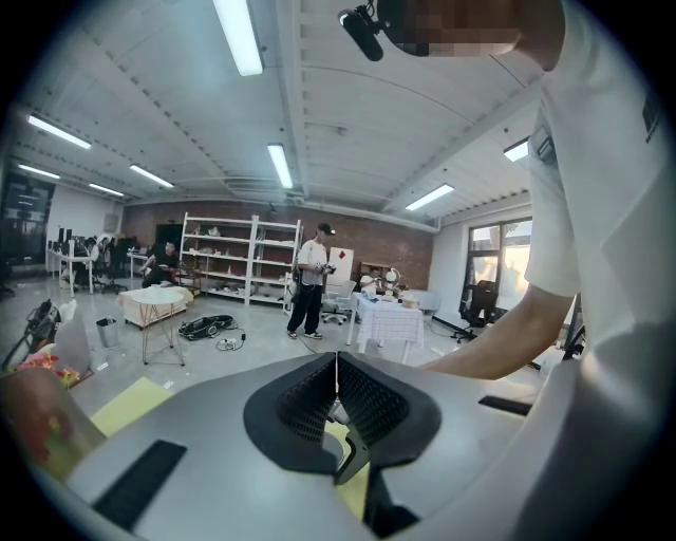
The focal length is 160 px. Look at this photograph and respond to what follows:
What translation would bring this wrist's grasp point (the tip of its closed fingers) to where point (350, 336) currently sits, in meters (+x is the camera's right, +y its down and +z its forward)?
(0.210, 0.892, 2.210)

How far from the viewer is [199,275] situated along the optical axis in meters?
3.22

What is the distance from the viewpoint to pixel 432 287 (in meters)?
4.34

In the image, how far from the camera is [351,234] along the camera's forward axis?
4.24 m

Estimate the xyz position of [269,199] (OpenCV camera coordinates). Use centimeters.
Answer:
(-170.2, -194.6, 373.7)

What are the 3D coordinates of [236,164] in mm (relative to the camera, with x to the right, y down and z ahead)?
(-2037, -2255, 2571)

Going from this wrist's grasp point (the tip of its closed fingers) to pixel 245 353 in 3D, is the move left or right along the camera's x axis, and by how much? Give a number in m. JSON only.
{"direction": "left", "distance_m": 1.075}

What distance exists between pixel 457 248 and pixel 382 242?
202.3cm

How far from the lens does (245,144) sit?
6.584 feet

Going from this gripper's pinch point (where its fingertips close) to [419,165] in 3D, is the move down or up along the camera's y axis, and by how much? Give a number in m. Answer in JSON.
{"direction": "up", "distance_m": 1.852}

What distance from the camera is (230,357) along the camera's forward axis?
58.34 inches

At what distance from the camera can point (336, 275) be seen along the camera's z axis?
3686 millimetres

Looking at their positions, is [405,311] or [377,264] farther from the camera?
[377,264]

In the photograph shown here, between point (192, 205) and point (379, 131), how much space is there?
524.6 cm

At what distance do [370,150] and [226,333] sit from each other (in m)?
3.46

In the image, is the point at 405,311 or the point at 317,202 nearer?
the point at 405,311

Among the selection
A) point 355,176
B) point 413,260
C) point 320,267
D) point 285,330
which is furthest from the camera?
point 413,260

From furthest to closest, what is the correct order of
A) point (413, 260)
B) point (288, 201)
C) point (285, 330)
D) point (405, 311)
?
point (413, 260)
point (288, 201)
point (285, 330)
point (405, 311)

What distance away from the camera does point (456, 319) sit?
327.4cm

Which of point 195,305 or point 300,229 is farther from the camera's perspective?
point 300,229

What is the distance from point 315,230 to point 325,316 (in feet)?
7.28

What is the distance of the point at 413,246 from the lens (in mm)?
4419

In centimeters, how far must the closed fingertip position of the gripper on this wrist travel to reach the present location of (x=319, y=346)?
228.7

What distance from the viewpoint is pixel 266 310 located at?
3.24m

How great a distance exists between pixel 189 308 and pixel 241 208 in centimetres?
283.8

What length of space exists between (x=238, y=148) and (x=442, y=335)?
5.26 metres

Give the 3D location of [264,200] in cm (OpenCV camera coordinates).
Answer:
(-189.1, -197.4, 382.2)
